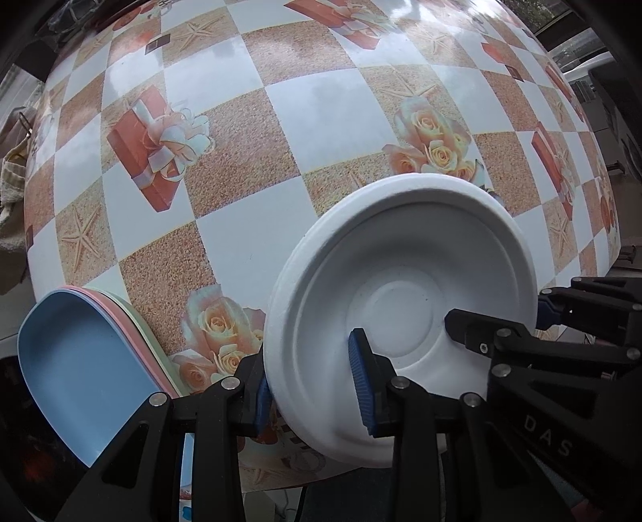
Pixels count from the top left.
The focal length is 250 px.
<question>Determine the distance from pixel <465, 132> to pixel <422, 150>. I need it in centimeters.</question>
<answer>4.4 cm</answer>
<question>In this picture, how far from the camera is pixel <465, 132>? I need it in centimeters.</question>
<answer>12.4 cm</answer>
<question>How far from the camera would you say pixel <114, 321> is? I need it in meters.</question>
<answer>0.081 m</answer>
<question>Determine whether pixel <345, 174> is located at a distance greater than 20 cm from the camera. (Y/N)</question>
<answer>N</answer>
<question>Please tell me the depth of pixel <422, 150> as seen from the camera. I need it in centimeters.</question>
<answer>12.3 cm</answer>
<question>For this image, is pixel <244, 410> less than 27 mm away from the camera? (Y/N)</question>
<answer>N</answer>
